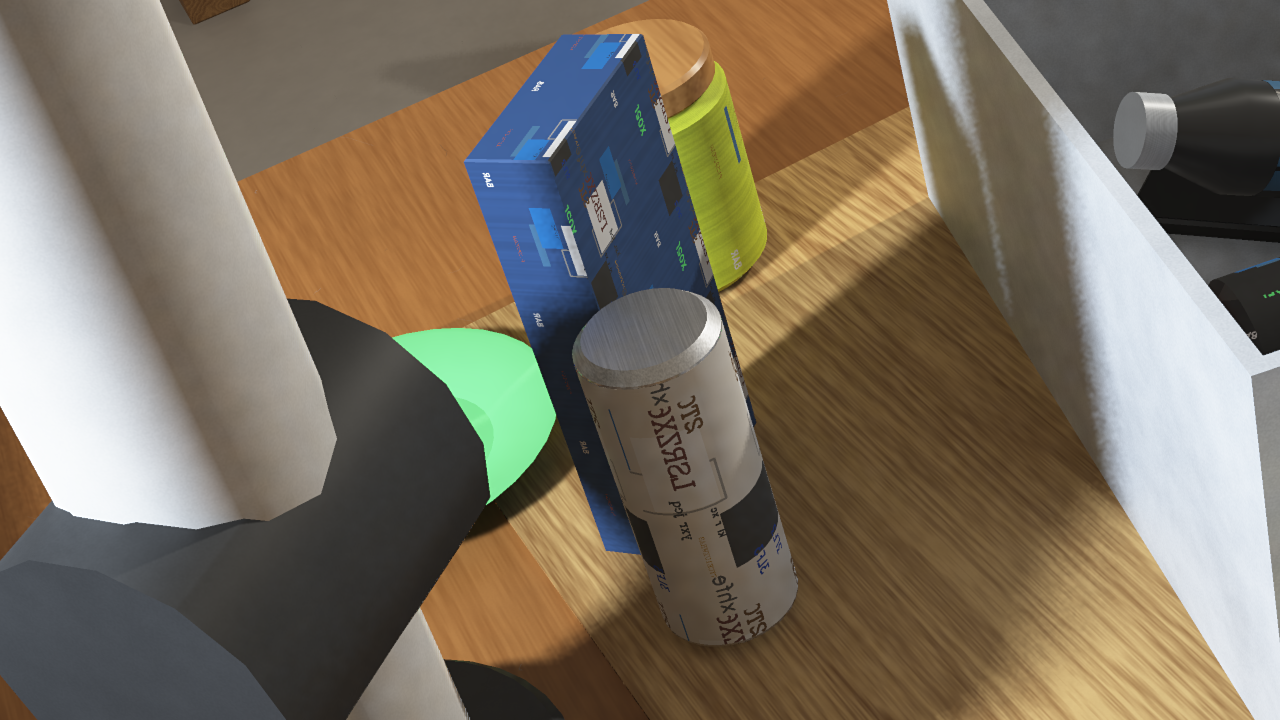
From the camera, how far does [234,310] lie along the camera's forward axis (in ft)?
1.869

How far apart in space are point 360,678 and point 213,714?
0.045 metres

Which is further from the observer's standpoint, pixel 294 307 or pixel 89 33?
pixel 294 307

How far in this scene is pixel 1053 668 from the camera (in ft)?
2.418

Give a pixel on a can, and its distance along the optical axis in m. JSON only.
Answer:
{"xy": [687, 464], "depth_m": 0.728}

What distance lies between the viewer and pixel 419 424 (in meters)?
0.642

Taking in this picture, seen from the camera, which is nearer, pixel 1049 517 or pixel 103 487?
pixel 103 487

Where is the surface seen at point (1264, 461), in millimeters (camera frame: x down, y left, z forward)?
(28, -175, 592)

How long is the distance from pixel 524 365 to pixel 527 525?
91 mm

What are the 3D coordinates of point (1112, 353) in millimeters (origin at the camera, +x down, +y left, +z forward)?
(-2, -162, 724)

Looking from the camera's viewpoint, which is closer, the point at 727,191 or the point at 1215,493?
the point at 1215,493

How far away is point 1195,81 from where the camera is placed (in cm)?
96.7

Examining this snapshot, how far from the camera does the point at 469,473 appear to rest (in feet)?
2.167

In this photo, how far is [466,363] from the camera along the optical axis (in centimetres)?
95.1

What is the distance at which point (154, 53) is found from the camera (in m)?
0.536

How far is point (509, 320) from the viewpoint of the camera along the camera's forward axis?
0.990 m

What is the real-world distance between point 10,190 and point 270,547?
131 millimetres

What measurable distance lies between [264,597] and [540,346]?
0.216 m
